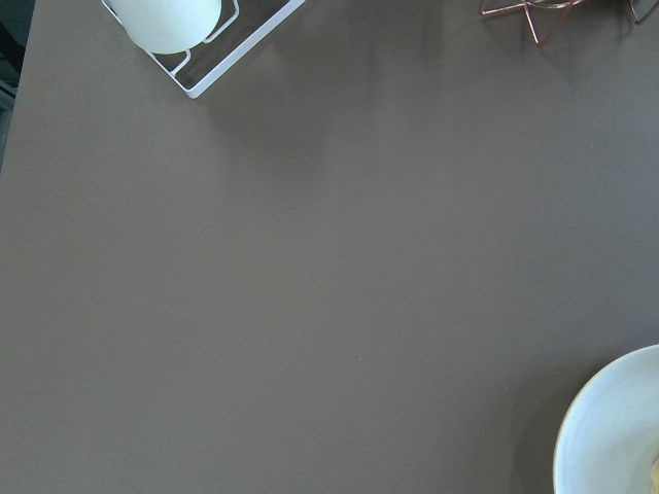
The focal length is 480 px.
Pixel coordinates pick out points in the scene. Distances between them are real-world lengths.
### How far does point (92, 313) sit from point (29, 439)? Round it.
5 in

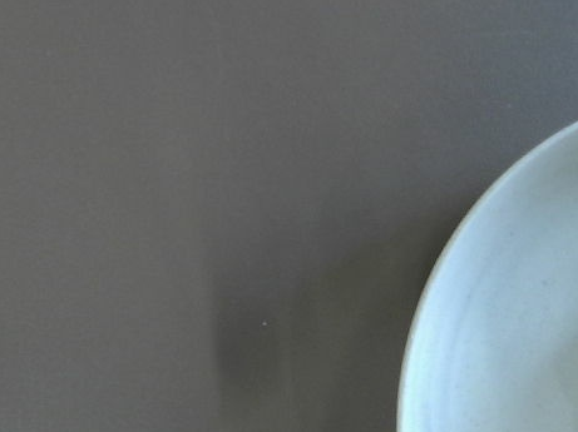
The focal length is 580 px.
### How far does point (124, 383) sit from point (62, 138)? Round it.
3 in

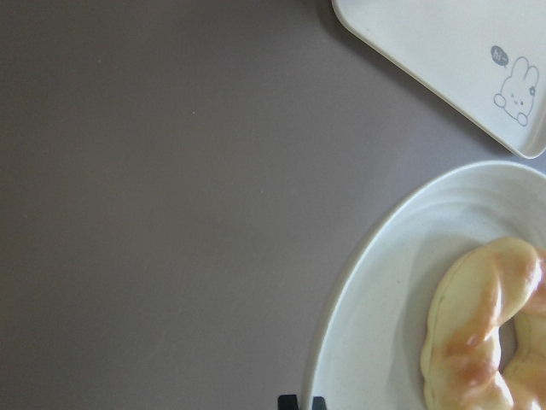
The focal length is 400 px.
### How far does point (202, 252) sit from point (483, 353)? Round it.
8 in

